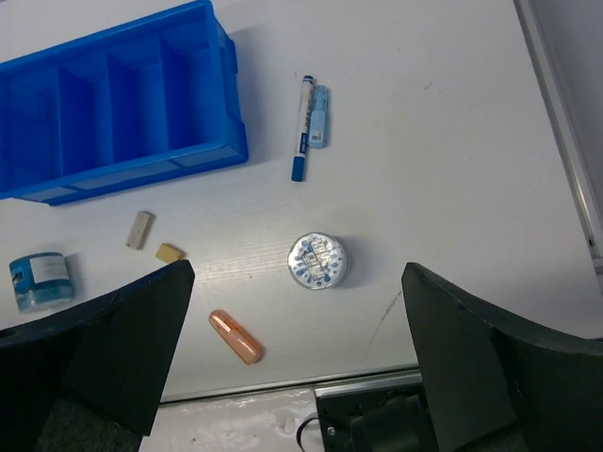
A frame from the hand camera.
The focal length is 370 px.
The z-distance from the camera to the point at (224,428) is forty-seven centimetres.
A string stretched from the point at (224,428) to the point at (259,72) would measure forty-eight centimetres.
The point at (504,418) has a depth from the camera of seven centimetres.
